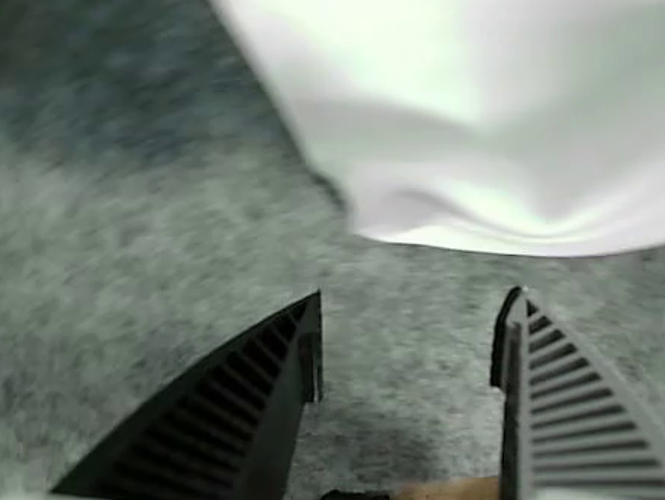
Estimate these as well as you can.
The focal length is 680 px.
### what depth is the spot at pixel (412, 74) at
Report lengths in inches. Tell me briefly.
Its depth is about 5.2 inches.

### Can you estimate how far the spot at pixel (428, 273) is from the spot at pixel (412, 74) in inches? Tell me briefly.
1.9 inches or so.

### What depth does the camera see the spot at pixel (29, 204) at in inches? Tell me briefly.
Roughly 5.9 inches from the viewpoint.

